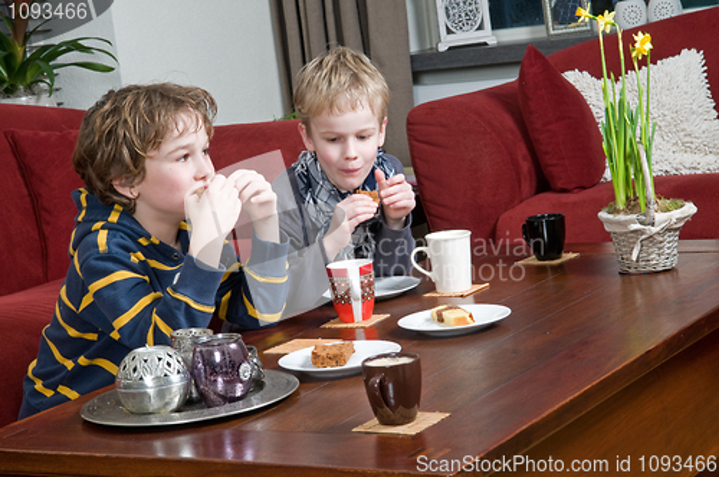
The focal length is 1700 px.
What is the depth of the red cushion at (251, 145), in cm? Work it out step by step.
Opposite edges: (209, 153), (304, 146)
True size ≈ 22.7 cm
Size in the image = sqrt((304 - 209)^2 + (153 - 146)^2) = 95 px
Depth = focal length * true size / size in the image = 1700 * 22.7 / 95 = 406.2 cm
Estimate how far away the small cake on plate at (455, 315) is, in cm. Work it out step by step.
Opposite edges: (430, 314), (473, 317)
True size ≈ 6.3 cm
Size in the image = sqrt((473 - 430)^2 + (317 - 314)^2) = 43 px
Depth = focal length * true size / size in the image = 1700 * 6.3 / 43 = 249.1 cm
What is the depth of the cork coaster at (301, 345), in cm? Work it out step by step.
Opposite edges: (263, 353), (342, 340)
True size ≈ 12.0 cm
Size in the image = sqrt((342 - 263)^2 + (353 - 340)^2) = 80 px
Depth = focal length * true size / size in the image = 1700 * 12.0 / 80 = 255.0 cm
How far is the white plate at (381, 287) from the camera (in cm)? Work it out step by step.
Opposite edges: (321, 295), (419, 284)
True size ≈ 16.4 cm
Size in the image = sqrt((419 - 321)^2 + (295 - 284)^2) = 99 px
Depth = focal length * true size / size in the image = 1700 * 16.4 / 99 = 281.6 cm
